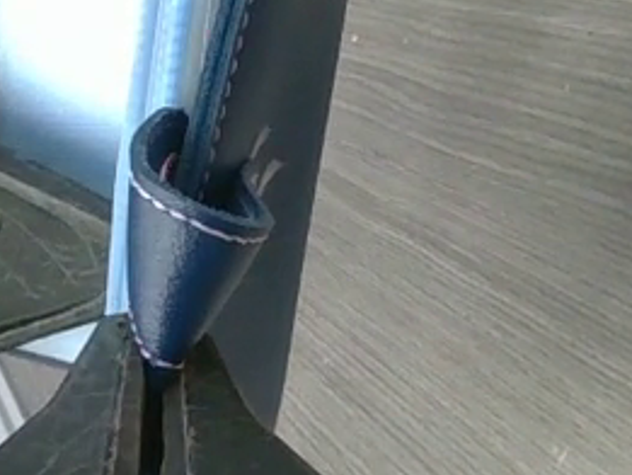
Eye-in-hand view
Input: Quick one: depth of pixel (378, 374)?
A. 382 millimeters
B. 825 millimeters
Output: A
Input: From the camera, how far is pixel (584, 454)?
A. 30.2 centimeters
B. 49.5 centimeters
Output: A
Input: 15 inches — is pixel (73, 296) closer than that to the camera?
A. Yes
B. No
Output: A
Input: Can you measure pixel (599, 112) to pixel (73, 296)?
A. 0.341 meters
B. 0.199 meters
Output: B
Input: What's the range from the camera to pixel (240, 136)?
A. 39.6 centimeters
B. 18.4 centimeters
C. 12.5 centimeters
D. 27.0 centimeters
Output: C
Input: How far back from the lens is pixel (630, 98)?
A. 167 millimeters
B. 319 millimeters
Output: B
